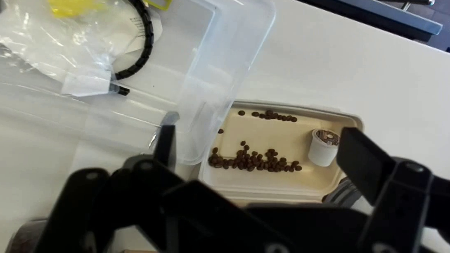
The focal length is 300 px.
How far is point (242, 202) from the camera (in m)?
0.517
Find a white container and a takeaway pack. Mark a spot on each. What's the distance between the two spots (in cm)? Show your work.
White container: at (321, 153), depth ≈ 49.5 cm
Takeaway pack: at (267, 185), depth ≈ 52.3 cm
Difference across the image ≈ 10.1 cm
Depth difference = 52.3 − 49.5 = 2.8 cm
Total distance = √(difference across the image² + depth difference²) = √(10.1² + 2.8²) = 10.5 cm
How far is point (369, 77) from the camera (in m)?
0.483
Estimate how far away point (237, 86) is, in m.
0.447
